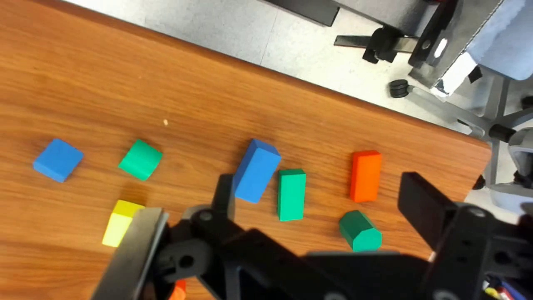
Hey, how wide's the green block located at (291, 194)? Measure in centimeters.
Approximately 3.2 centimetres.
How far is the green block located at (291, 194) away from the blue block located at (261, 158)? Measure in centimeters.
Approximately 6.8 centimetres.
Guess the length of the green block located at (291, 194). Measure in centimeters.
Approximately 6.3 centimetres.
